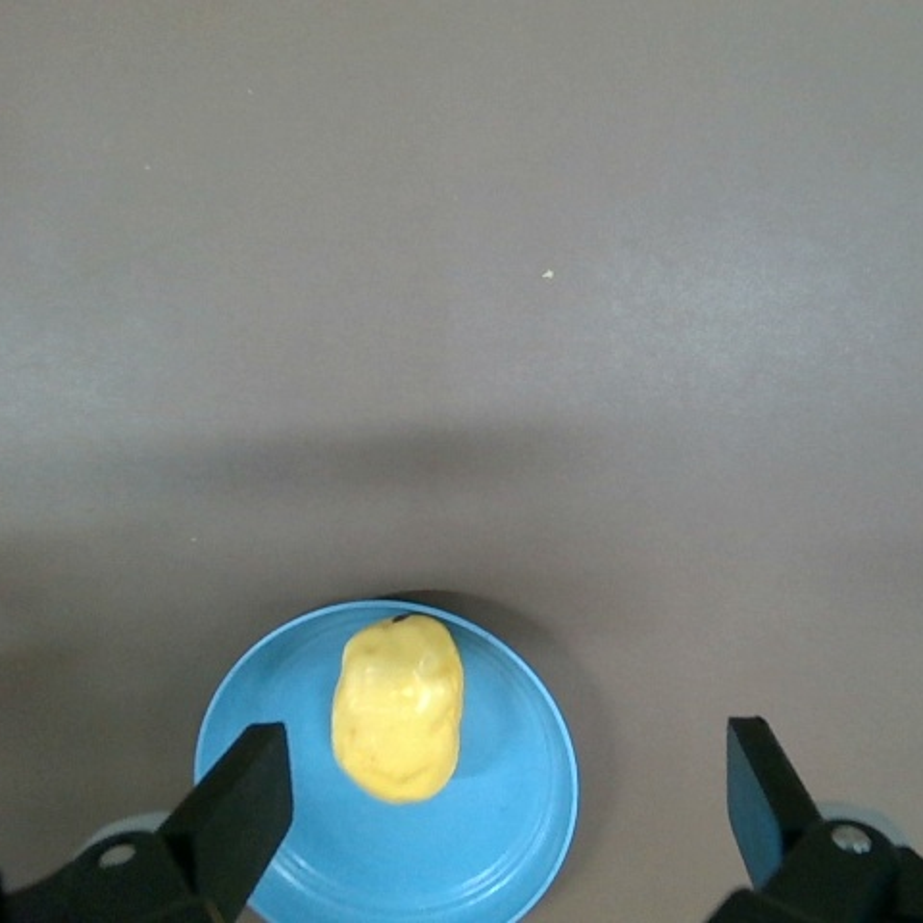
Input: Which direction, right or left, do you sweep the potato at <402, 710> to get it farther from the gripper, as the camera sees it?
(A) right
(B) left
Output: B
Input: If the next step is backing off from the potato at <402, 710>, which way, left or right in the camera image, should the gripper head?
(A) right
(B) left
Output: A
